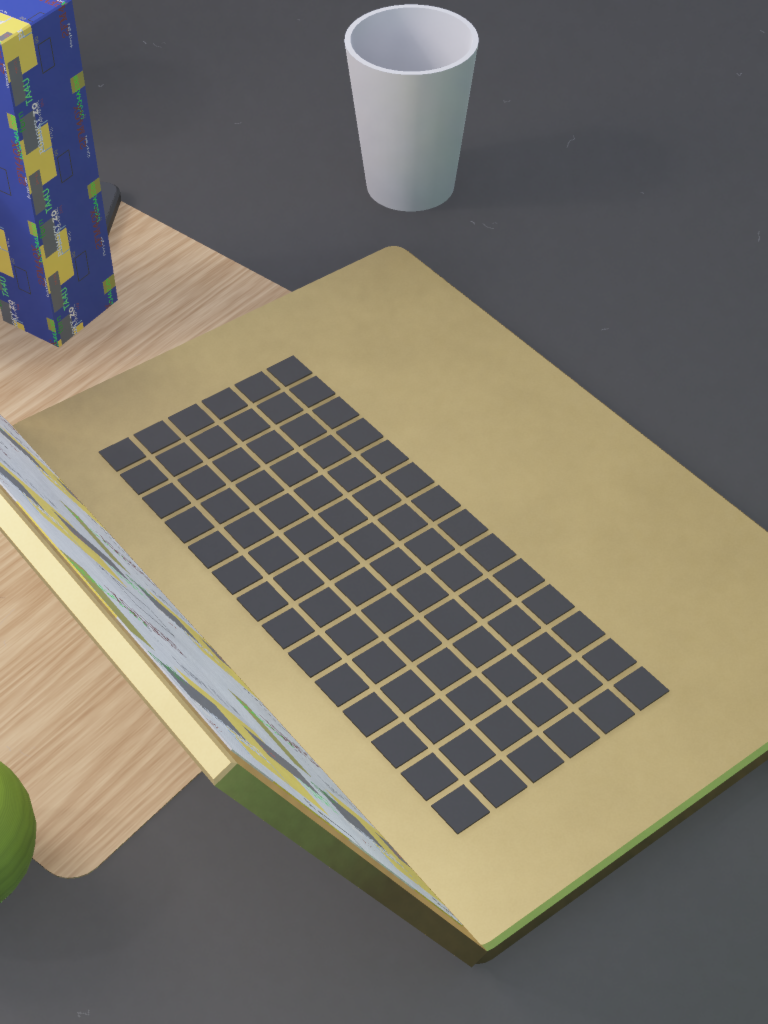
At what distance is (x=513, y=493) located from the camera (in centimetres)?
75.9

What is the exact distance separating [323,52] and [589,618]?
490 mm

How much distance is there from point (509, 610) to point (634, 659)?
57mm

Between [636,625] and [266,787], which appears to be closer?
[266,787]

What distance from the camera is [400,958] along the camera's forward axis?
0.612 meters

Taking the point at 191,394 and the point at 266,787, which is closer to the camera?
the point at 266,787

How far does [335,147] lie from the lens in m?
0.973

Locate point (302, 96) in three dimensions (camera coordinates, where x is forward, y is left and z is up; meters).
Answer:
(1.011, 0.049, 0.251)

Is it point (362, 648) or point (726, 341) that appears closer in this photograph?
point (362, 648)

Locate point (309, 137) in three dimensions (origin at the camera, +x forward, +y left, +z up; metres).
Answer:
(0.980, 0.044, 0.219)

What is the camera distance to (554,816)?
0.639 metres

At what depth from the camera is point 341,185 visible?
947mm

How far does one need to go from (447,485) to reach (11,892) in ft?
0.887

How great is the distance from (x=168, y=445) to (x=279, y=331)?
9.6cm

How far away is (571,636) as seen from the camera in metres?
0.699

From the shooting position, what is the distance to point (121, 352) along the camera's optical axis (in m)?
0.847

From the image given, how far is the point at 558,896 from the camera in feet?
2.020
